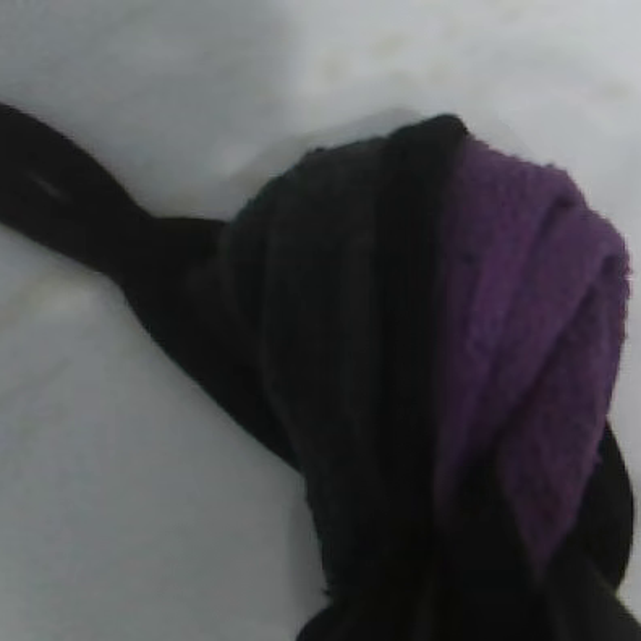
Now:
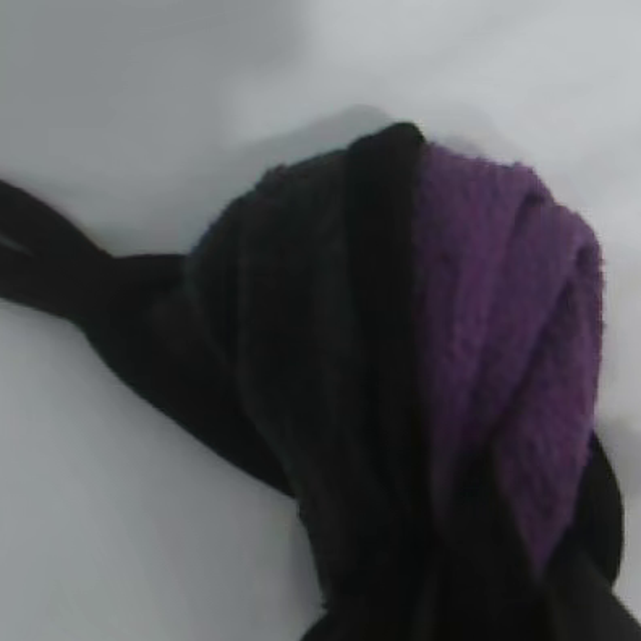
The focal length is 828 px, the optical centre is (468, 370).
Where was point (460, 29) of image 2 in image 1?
out of view
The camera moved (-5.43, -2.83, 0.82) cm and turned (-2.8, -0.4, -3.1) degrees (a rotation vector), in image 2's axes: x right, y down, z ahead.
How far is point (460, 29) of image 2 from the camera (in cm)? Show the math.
Match in image 1: out of view, so can't triangulate
Depth ≈ 14.5 cm
